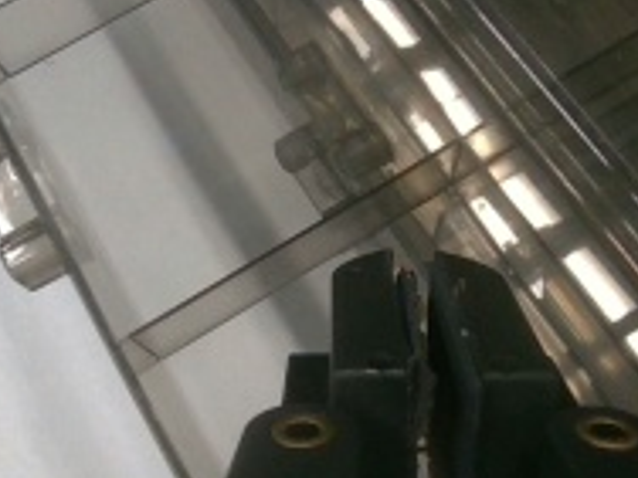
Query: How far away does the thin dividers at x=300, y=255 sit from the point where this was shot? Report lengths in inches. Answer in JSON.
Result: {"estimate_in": 8.3}
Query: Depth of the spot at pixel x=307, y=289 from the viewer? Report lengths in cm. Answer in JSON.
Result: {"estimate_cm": 21.2}
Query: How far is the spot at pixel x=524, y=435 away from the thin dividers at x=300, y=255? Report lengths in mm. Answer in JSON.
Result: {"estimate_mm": 137}
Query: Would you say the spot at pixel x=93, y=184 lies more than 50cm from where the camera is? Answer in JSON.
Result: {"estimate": false}
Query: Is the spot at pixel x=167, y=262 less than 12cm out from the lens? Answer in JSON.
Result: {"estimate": false}
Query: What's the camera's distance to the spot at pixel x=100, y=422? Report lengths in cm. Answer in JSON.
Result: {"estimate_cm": 20.0}
